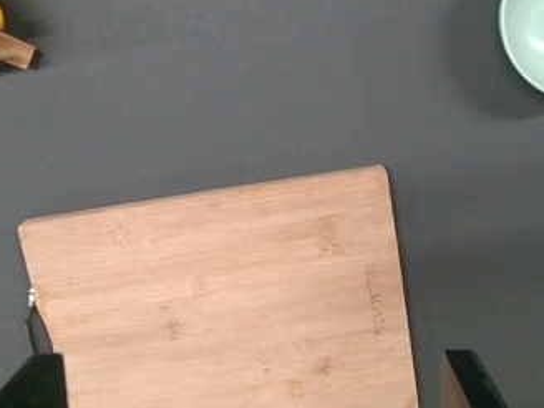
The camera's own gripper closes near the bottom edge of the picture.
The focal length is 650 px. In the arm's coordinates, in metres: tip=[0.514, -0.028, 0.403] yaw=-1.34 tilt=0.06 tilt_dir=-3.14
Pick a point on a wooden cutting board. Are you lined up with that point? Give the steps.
Wooden cutting board: pixel (223, 315)
Spot straight below the gripper: (292, 151)
Gap right in the image: about -0.065 m
Gap up in the image: about -0.148 m
Image right, in the arm's axes = (cos(yaw), sin(yaw)) = (cos(-1.34), sin(-1.34)) = (0.229, -0.973)
Image up, in the arm's axes = (-sin(yaw), cos(yaw)) = (0.973, 0.229)
Move = gap right * image right + gap up * image up = -0.065 * (0.229, -0.973) + (-0.148) * (0.973, 0.229) = (-0.159, 0.029) m
New position = tip + move = (0.514, -0.028) + (-0.159, 0.029) = (0.355, 0.001) m
Length of the move = sqrt((-0.159)^2 + 0.029^2) = 0.162 m
Lined up (within 0.02 m)? 0.162 >= 0.02, so no
